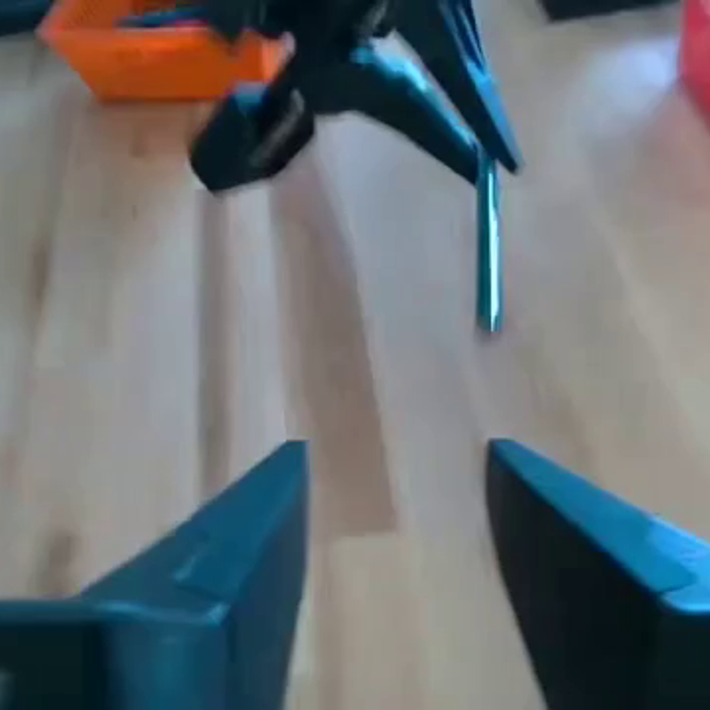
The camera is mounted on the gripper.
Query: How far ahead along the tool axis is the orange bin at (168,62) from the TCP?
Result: Roughly 35.5cm ahead of the tips.
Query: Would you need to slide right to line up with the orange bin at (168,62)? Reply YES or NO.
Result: NO
